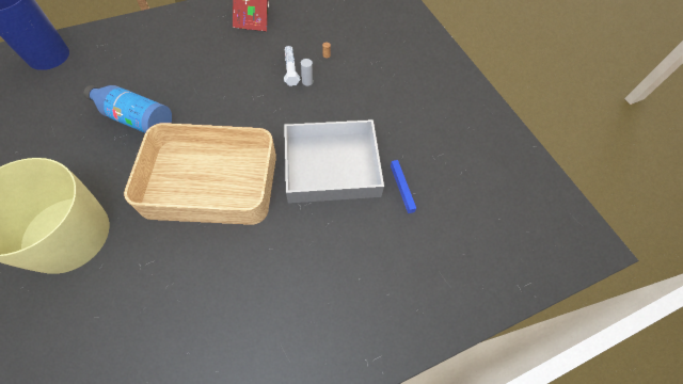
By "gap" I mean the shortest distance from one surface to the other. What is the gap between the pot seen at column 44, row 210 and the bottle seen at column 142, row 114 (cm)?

15 centimeters

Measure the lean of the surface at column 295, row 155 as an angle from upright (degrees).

89°

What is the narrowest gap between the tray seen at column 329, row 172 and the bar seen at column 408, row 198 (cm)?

3 centimeters

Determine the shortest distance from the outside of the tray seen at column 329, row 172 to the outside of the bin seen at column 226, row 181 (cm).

2 centimeters

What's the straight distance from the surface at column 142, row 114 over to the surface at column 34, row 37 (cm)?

33 centimeters

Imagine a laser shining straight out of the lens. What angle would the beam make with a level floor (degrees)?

61°

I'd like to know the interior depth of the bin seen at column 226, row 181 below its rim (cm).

6 centimeters

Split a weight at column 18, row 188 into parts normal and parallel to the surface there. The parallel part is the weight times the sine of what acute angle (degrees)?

85°

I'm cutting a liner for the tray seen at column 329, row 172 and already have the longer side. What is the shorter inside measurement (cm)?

15 centimeters

